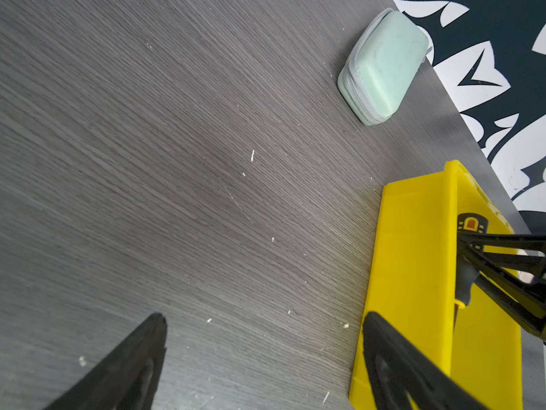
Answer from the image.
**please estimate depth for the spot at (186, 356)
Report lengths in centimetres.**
14.3 centimetres

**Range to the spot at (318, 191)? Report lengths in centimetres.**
22.8 centimetres

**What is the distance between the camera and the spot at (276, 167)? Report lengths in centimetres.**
20.3 centimetres

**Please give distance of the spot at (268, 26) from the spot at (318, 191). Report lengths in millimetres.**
156 millimetres

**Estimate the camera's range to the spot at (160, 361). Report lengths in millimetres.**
91 millimetres

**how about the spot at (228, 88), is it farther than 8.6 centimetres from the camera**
Yes

